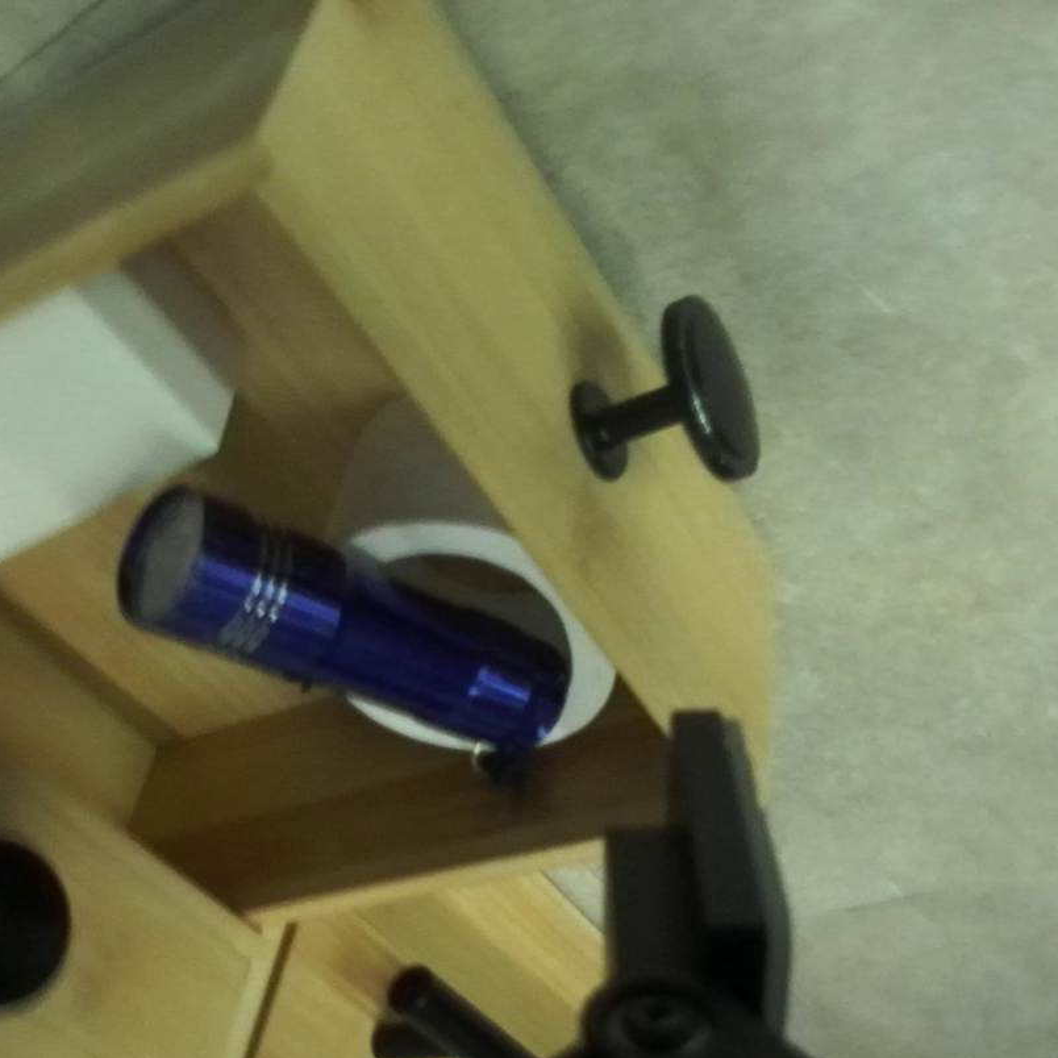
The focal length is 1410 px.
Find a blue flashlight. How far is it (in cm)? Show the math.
Position in the image: (355, 628)
Opposite edges: (126, 545), (565, 699)
Span in the image = sqrt((565 - 126)^2 + (699 - 545)^2) = 465 px
Actual span: about 8.6 cm
Distance from the camera = focal length * actual span / span in the image = 1410 * 8.6 / 465 = 26.1 cm
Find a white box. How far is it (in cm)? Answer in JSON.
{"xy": [13, 420], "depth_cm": 23.5}
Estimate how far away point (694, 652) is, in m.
0.253
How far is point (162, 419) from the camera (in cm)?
23.3
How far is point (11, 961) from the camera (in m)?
0.236
